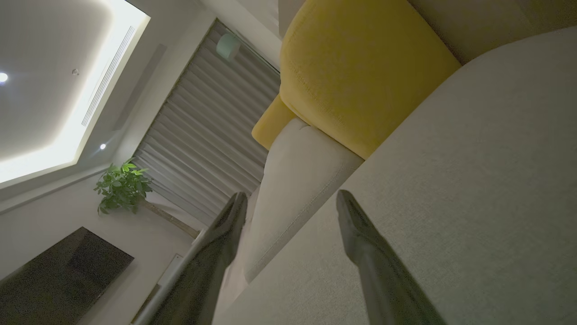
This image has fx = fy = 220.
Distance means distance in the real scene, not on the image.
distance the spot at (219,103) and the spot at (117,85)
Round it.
1.4 m.

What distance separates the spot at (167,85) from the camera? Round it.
3.6 m.

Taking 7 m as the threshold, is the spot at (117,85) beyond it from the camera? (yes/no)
No.

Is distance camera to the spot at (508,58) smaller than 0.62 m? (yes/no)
Yes.

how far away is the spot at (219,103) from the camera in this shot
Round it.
3.7 m.

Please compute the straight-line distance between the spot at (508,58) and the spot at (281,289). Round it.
0.5 m.

